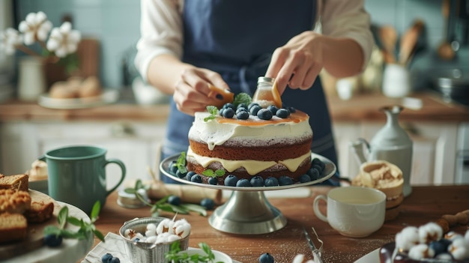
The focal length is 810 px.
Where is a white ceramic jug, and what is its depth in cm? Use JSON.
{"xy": [389, 146], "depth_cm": 149.1}
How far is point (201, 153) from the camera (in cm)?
133.9
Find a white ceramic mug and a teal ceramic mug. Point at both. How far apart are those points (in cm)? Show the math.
White ceramic mug: at (353, 210), depth: about 128.8 cm
Teal ceramic mug: at (79, 175), depth: about 135.9 cm
Offset across the image: about 45.1 cm
Depth offset = 135.9 - 128.8 = 7.1 cm
Straight-line distance = sqrt(offset across the image^2 + depth offset^2) = sqrt(45.1^2 + 7.1^2) = 45.7 cm
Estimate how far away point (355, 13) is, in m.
1.679
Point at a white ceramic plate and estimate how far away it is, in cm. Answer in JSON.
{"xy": [79, 101], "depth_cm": 241.2}
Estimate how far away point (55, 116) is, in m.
2.333
